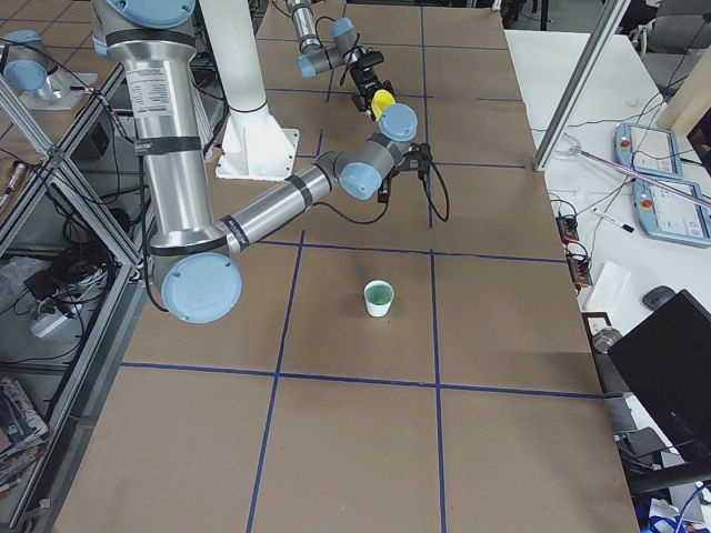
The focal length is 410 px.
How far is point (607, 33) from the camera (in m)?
1.041
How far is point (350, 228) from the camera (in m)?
1.294
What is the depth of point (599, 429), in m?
0.950
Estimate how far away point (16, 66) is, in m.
1.455
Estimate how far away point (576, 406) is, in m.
0.977
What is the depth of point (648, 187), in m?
1.491
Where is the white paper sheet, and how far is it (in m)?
(608, 293), 1.262 m
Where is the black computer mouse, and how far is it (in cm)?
(658, 295), 123.0 cm
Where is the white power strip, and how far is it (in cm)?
(40, 323), 186.9 cm
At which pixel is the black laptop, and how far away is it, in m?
(666, 360), 0.826 m
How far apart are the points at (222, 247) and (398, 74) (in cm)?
145.0
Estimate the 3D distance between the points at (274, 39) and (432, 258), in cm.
141.7
